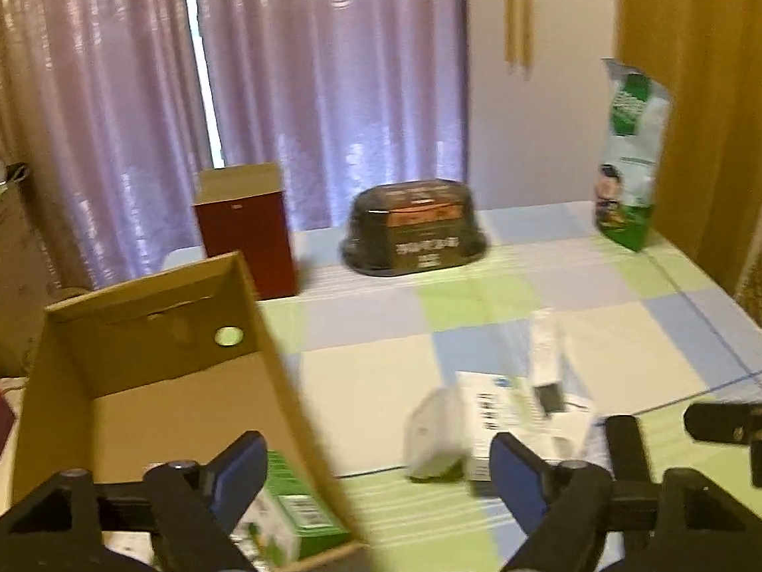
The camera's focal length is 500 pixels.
Prompt: Which direction, right or left, would you tug the green snack bag at (x=640, y=107) to get it nearer the middle of the image?
Response: left

Prompt: Suppose the green snack bag at (x=640, y=107) gets flicked horizontally so it crosses the whole picture before leaving. Does it go left or right?
Response: left

